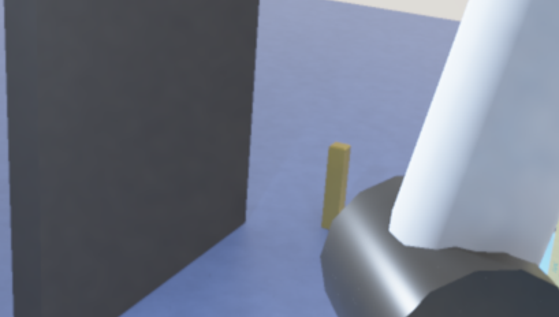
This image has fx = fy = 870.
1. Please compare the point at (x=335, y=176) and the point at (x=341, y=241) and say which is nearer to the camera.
The point at (x=341, y=241)
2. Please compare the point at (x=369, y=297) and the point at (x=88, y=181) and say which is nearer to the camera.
The point at (x=369, y=297)
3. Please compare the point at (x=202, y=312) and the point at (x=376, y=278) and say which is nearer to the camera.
The point at (x=376, y=278)
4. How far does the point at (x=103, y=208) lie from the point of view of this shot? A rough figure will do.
~6 feet
